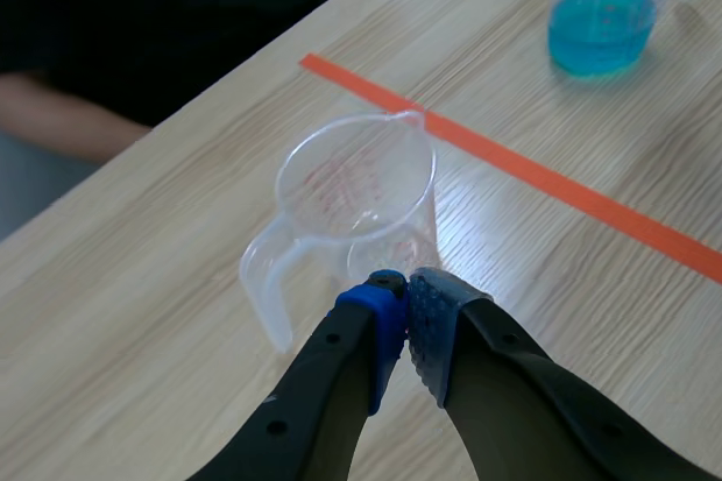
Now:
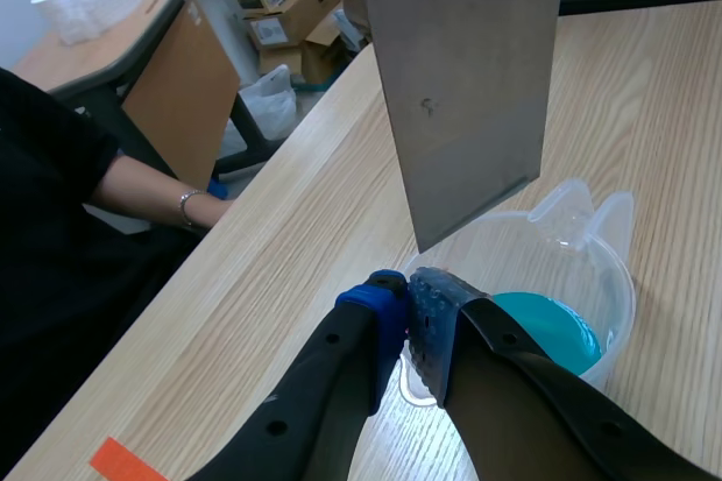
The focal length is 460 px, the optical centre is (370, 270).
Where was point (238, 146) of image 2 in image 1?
out of view
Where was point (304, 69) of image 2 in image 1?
out of view
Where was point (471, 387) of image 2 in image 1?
on the gripper
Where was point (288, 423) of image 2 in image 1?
on the gripper
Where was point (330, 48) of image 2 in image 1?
out of view
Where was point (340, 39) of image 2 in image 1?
out of view
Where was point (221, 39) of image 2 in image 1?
out of view
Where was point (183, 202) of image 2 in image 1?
out of view
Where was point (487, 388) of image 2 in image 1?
on the gripper
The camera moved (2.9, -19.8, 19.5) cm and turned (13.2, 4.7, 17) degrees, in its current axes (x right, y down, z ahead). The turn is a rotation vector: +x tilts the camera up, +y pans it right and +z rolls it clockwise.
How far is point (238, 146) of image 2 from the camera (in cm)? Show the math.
Same point in image 1: out of view, so can't triangulate
Depth by eye: about 178.8 cm
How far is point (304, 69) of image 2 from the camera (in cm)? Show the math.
Same point in image 1: out of view, so can't triangulate
Depth by eye: about 195.3 cm
